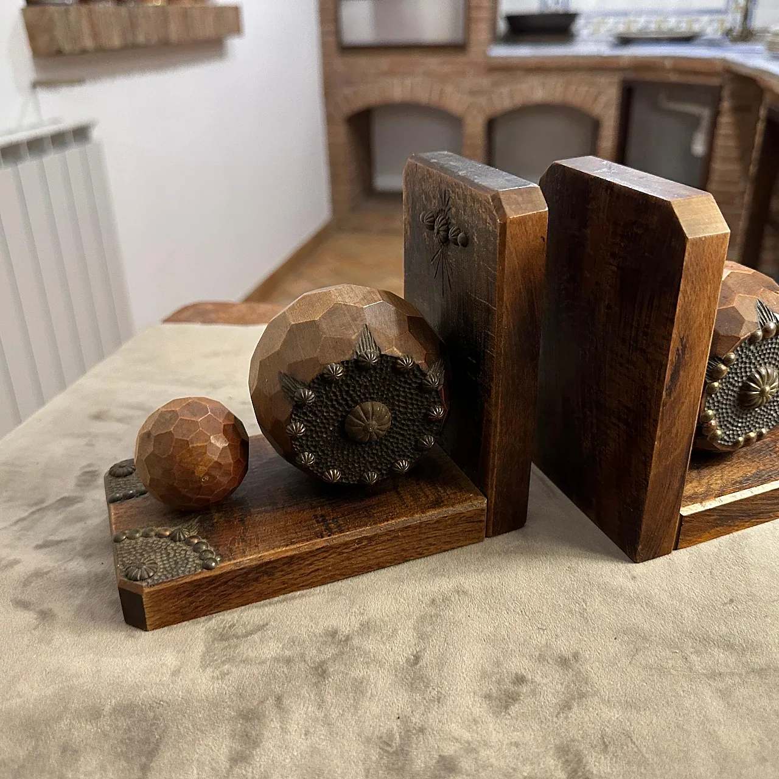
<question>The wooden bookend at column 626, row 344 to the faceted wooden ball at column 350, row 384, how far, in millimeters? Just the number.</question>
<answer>106</answer>
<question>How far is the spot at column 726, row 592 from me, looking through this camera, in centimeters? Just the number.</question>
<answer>44.6</answer>
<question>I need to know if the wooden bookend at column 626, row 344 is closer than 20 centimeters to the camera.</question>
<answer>No.</answer>
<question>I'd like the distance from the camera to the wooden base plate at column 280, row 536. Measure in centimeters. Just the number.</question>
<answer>44.0</answer>
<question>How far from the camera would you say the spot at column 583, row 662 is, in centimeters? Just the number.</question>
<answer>41.5</answer>
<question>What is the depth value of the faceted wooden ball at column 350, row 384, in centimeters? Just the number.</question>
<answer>43.7</answer>
